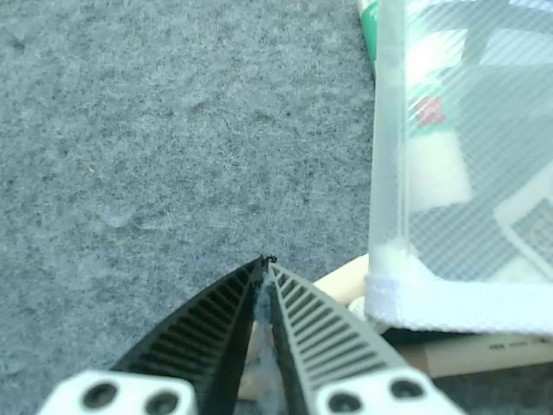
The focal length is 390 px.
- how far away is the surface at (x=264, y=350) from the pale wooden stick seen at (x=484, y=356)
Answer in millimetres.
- 66 millimeters or so.
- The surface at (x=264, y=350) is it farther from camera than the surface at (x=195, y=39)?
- no
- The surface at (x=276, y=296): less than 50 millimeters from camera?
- no
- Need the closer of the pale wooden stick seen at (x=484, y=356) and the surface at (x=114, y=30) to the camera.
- The pale wooden stick seen at (x=484, y=356) is the nearer one.
